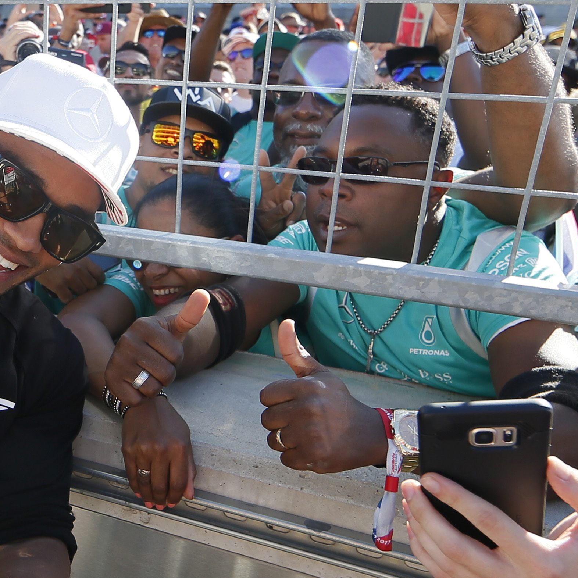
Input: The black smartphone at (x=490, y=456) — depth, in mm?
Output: The depth is 790 millimeters.
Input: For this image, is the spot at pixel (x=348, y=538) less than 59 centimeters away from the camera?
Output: No.
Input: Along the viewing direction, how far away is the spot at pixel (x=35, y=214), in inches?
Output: Depth: 43.5 inches.
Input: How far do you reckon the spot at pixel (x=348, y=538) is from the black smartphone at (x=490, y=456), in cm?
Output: Somewhere around 32.4 centimeters.
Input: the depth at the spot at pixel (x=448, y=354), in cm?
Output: About 132.7 centimeters.
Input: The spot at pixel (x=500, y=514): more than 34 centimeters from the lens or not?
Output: Yes.
